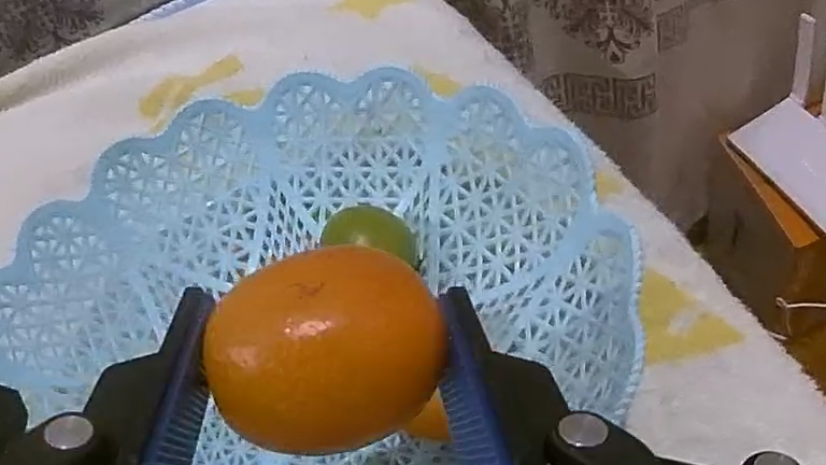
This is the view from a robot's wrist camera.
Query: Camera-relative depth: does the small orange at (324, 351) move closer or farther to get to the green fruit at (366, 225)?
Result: farther
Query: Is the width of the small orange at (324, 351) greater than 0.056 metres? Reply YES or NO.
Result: NO
